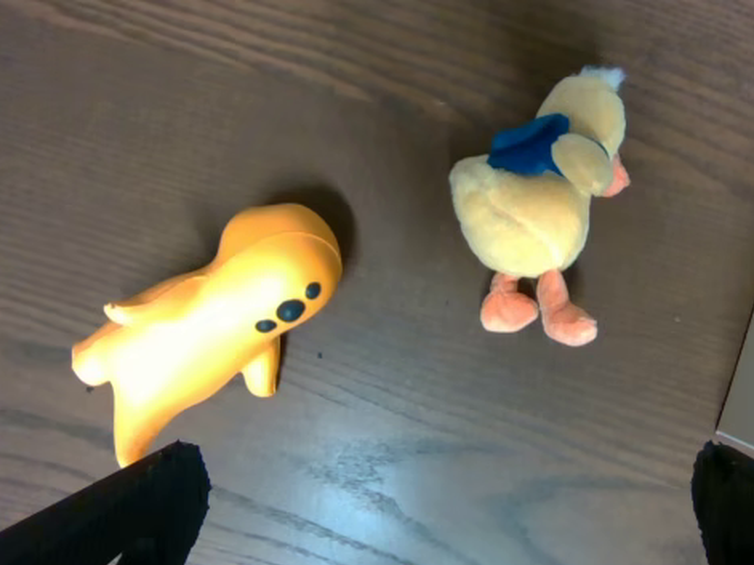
**Question:** Follow the gripper's pointing line: does it get within 1.1 inches of the yellow plush duck at (524,189)? True or false?
**Answer:** false

**Question:** How far are the gripper fingertips from the orange toy at (192,333)?
**Answer:** about 7.5 inches

**Question:** Tell me how much farther the gripper must advance to line up with the yellow plush duck at (524,189).
**Answer:** about 6.9 inches

